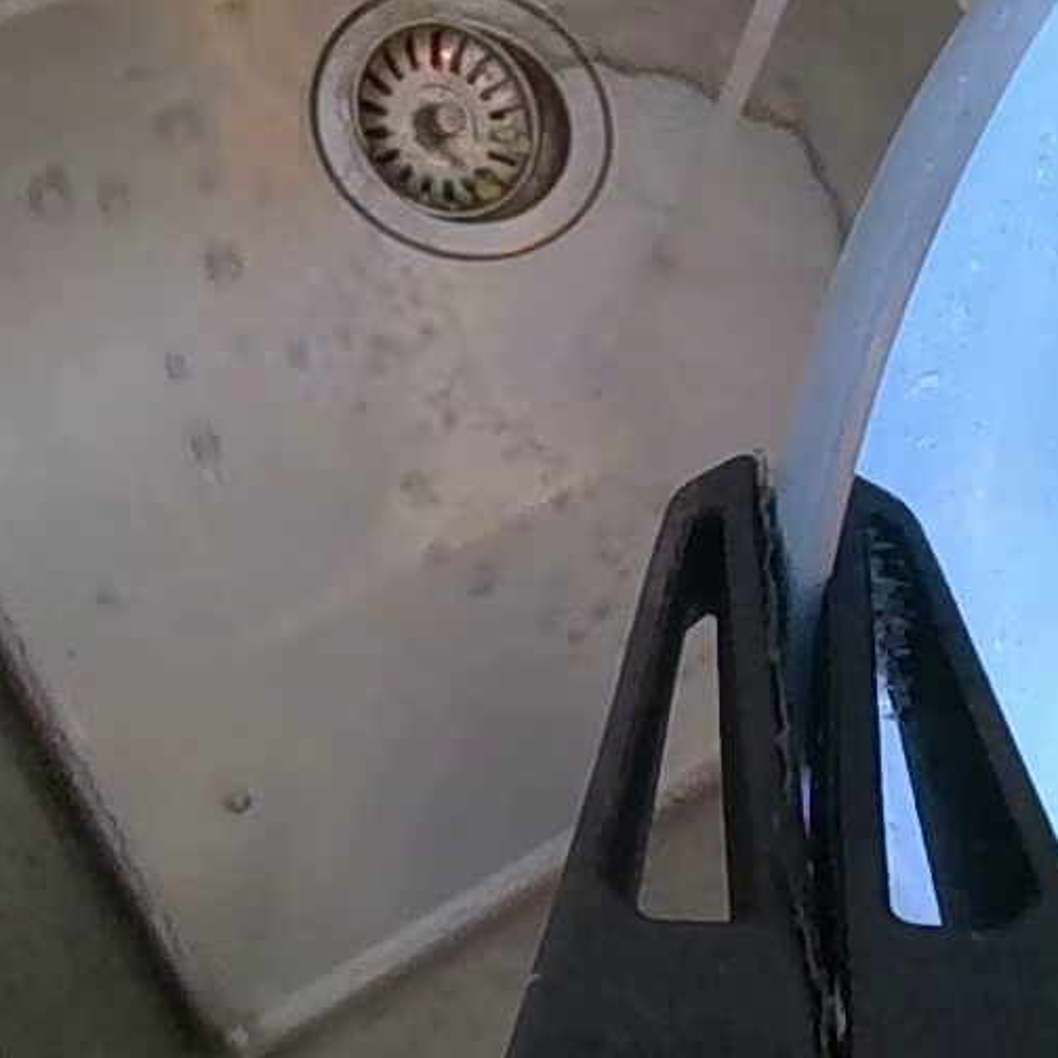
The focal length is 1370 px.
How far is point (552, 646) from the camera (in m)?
0.51
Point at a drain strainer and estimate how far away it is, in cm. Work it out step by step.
Location: (461, 108)
Endpoints: (314, 121), (606, 121)
Apparent span = 606 - 314 = 292 px
Real span ≈ 11.8 cm
Distance = focal length × real span / apparent span = 1370 × 11.8 / 292 = 55.4 cm
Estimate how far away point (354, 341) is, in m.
0.52
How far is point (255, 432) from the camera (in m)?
0.50
